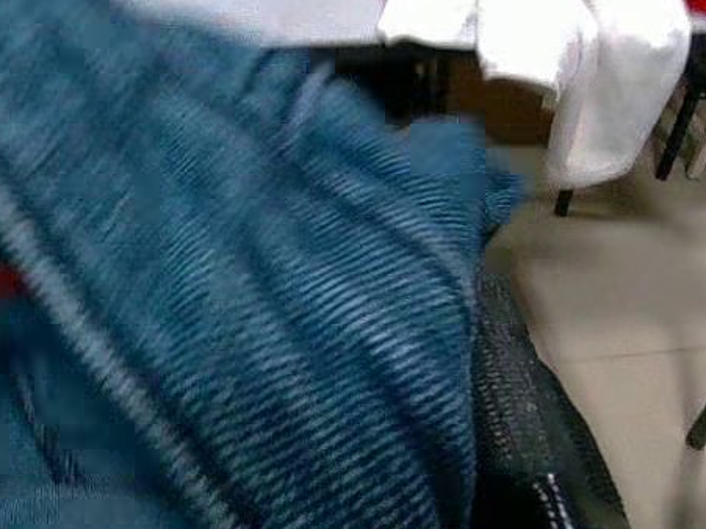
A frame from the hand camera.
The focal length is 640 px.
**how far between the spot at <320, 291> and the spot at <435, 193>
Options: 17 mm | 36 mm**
17 mm

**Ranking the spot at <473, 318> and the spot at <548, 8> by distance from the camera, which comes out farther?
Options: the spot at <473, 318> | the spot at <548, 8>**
the spot at <548, 8>

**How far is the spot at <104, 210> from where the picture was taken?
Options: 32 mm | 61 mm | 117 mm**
61 mm

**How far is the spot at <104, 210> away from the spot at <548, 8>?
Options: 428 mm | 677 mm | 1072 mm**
428 mm

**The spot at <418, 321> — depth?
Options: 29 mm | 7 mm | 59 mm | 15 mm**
59 mm

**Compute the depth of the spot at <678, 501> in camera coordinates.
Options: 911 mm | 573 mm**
911 mm

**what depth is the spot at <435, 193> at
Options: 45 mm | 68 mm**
68 mm

